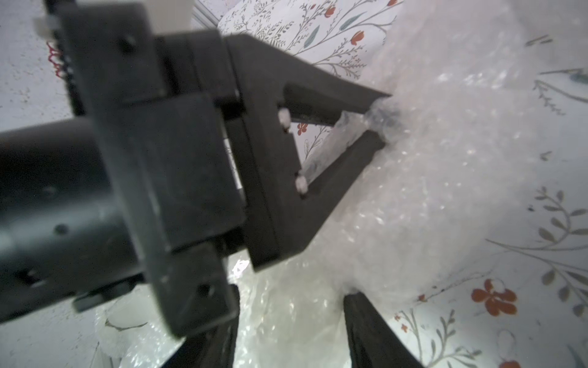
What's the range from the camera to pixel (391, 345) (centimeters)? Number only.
6.2
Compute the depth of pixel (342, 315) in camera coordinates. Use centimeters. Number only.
10.3
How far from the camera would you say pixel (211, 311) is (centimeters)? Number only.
4.4
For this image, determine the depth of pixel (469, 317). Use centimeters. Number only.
11.5
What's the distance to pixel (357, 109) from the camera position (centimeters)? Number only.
8.4
